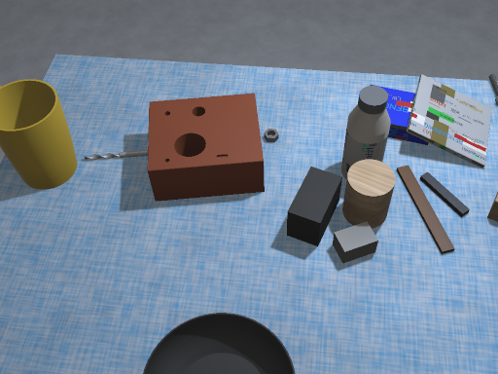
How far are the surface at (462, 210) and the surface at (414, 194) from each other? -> 55 mm.
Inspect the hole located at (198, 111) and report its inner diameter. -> 16 mm.
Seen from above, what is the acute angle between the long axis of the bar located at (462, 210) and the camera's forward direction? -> 31 deg.
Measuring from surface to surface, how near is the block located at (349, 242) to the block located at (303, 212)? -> 13 mm.
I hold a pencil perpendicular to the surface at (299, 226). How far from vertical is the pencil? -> 90 deg.
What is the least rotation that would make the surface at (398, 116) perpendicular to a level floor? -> 90 deg.
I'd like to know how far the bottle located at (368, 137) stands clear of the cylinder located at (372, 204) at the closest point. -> 11 mm.
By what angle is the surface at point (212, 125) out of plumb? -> 90 deg.
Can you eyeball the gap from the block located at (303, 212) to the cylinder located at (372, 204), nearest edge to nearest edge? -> 6 mm.
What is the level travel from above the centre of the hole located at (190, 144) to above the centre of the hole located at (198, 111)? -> 54 mm.
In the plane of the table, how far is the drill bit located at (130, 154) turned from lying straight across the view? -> 4 deg.
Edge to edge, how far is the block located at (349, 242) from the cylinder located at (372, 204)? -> 6 mm.
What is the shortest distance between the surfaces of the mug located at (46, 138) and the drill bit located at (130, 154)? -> 10 mm.
